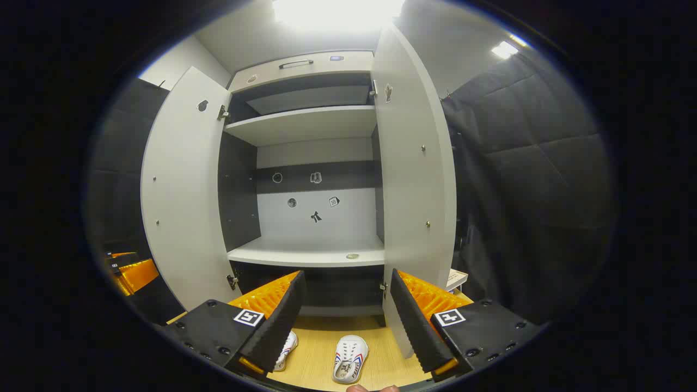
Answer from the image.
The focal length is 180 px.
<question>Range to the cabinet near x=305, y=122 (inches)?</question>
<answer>19.3</answer>
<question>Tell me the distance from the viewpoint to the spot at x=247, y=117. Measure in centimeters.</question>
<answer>52.0</answer>
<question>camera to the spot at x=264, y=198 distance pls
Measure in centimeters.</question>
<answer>67.9</answer>
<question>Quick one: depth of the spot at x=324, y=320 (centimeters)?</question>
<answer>46.8</answer>
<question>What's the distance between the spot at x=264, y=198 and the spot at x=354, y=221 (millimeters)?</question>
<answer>395</answer>
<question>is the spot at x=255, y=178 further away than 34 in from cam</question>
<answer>no</answer>
